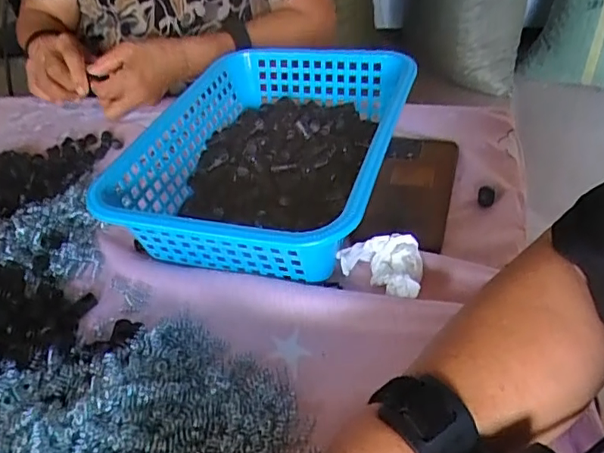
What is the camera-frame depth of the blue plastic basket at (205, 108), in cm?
49.0
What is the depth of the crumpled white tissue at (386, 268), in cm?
39.8
